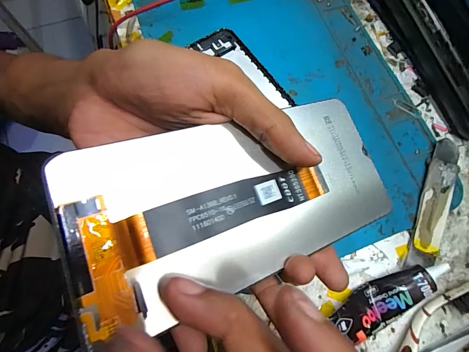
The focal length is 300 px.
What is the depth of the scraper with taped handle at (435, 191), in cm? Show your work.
Edge pixels: (452, 140), (421, 256)
Actual size ≈ 9.1 cm
Apparent size = sqrt((452 - 421)^2 + (256 - 140)^2) = 120 px
Distance = focal length * actual size / apparent size = 300 * 9.1 / 120 = 22.8 cm
